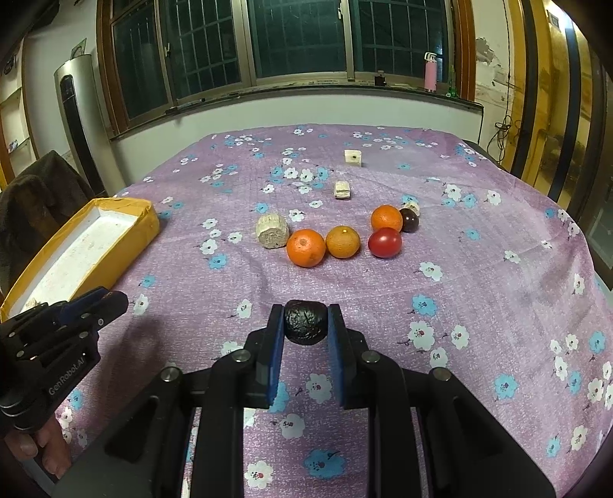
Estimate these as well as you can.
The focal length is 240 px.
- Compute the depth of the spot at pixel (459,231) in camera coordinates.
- 22.9 cm.
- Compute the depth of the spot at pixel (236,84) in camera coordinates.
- 113.0 cm.
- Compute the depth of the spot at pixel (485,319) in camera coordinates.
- 14.6 cm.
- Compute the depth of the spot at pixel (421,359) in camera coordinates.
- 13.5 cm.
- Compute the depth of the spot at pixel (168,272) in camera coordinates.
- 22.0 cm.
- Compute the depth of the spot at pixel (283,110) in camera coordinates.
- 112.5 cm.
